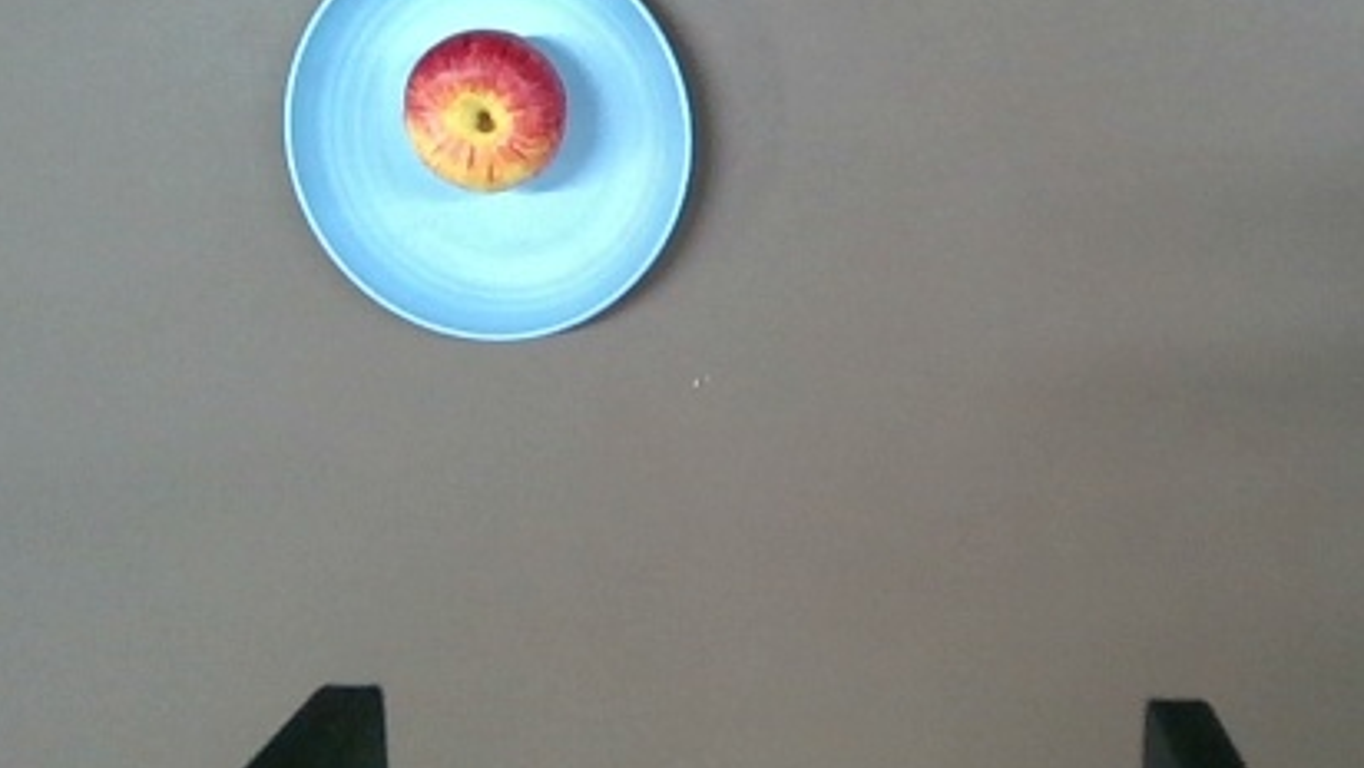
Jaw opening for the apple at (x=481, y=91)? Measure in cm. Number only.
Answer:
6.9
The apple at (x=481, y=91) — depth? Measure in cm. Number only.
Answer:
56.5
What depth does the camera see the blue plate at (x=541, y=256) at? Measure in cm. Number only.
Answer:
63.9
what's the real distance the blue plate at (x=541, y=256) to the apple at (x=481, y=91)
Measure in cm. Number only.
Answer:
10.3
